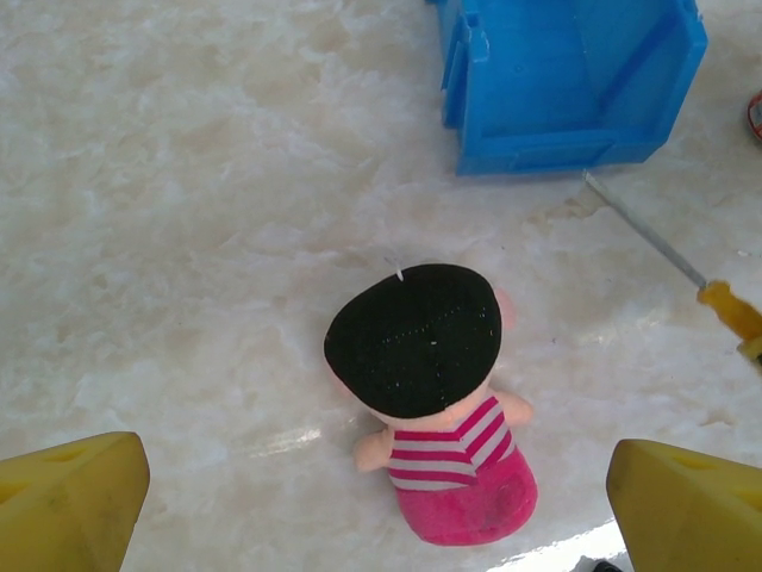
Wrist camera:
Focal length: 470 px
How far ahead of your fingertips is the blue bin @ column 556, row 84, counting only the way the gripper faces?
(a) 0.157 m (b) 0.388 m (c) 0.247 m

b

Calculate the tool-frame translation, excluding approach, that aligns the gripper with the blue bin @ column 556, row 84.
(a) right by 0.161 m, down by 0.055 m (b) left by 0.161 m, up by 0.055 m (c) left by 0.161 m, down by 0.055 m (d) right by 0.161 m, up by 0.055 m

d

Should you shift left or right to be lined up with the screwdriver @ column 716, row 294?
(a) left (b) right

b

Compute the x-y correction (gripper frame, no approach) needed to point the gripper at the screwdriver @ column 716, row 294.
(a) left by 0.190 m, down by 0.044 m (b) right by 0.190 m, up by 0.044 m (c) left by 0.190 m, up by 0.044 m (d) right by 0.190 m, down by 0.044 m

d

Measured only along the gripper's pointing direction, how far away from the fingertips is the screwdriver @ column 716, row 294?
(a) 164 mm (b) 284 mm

a

